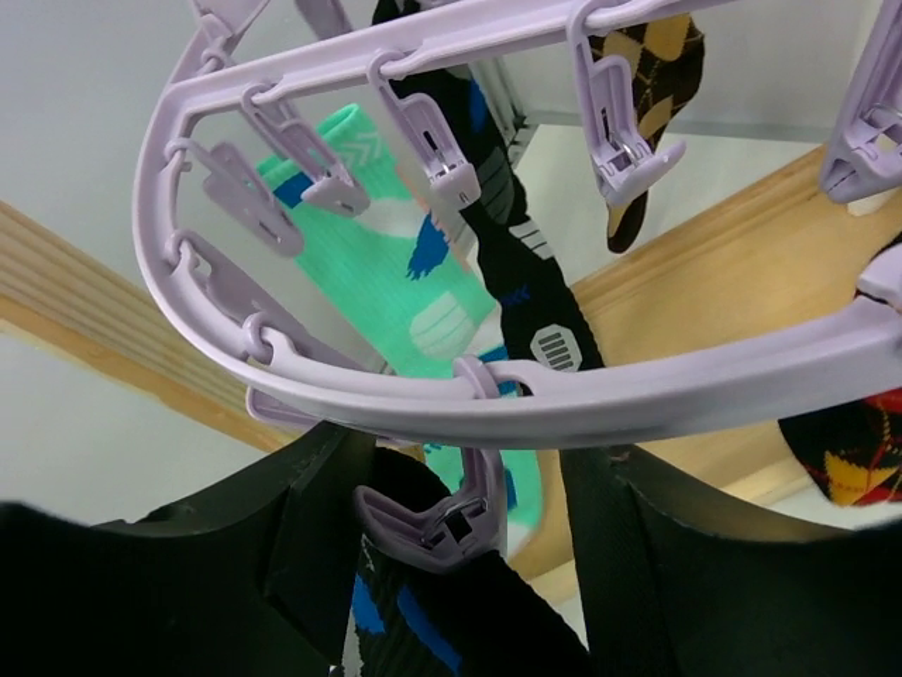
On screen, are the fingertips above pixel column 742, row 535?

Yes.

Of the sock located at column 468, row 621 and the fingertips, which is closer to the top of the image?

The fingertips are closer to the top edge than the sock located at column 468, row 621.

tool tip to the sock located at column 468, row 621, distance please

I'd put it at 2.0 in.

